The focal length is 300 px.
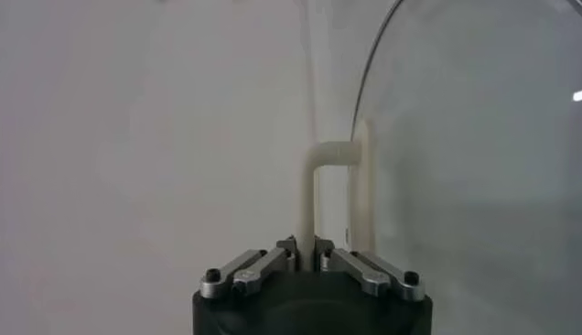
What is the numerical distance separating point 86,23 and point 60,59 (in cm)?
8.2

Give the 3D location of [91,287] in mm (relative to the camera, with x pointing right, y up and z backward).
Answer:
(-344, -207, -512)

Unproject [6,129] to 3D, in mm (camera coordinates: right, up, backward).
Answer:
(-504, 67, -532)

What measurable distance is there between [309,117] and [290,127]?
0.04m

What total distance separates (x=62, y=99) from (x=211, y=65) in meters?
0.28

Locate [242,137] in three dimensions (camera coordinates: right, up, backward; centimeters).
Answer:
(-9.1, 5.5, -56.2)

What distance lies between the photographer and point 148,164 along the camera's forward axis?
0.54 meters

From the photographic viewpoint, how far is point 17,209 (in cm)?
51.8

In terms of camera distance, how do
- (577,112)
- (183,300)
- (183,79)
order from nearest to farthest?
(577,112) → (183,300) → (183,79)

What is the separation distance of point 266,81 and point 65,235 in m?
0.45

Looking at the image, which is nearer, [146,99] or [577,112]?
[577,112]

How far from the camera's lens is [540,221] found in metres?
0.16

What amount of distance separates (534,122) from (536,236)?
0.06 m

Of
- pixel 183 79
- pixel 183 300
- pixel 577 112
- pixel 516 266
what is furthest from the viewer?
pixel 183 79

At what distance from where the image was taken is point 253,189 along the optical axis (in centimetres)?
55.3

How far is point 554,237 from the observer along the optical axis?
15.1 cm

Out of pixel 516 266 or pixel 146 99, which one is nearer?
pixel 516 266

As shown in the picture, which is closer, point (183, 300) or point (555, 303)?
point (555, 303)

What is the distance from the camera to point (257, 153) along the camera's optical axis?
1.842 feet

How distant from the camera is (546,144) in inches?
6.03

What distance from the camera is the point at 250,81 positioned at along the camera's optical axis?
0.58 meters

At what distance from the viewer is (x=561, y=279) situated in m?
0.15

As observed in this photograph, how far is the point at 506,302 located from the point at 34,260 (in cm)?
66.4
